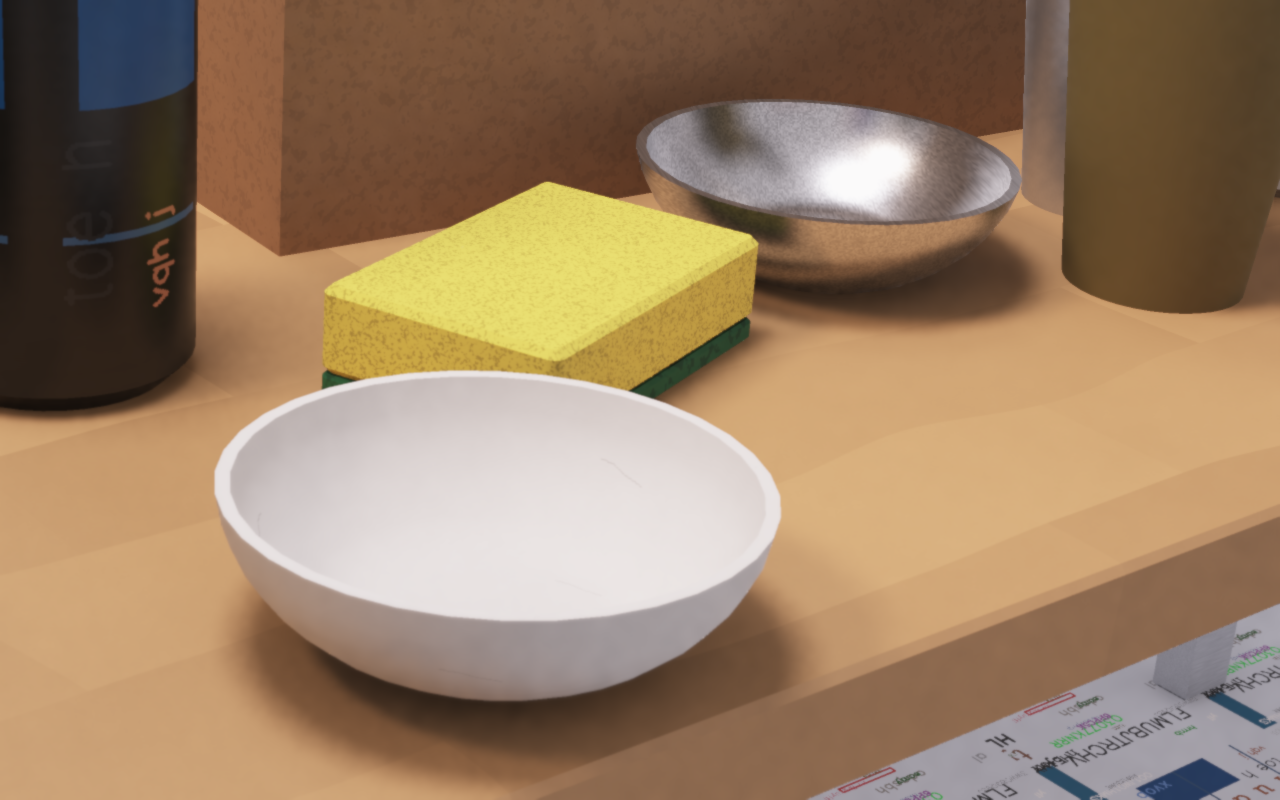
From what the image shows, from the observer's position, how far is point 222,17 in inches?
28.58

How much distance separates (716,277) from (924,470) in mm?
80

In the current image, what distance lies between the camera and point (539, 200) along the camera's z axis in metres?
0.697

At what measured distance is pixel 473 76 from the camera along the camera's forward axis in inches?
29.21

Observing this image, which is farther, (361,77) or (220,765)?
(361,77)

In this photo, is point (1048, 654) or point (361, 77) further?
point (361, 77)

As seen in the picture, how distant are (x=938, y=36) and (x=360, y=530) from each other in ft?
1.198

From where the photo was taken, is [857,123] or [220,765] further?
[857,123]

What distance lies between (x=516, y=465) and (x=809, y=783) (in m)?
0.097

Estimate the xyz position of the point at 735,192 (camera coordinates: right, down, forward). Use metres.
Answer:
(0.029, -0.062, 0.775)

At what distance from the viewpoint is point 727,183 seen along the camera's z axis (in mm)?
776

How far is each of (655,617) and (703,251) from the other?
0.205m

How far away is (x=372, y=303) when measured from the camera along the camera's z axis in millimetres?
623

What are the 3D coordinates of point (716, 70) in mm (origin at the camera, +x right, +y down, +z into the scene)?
(24, -102, 796)

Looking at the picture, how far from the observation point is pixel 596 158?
0.781 metres

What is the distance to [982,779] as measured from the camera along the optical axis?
226.6 centimetres

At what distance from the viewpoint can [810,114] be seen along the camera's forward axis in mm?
788
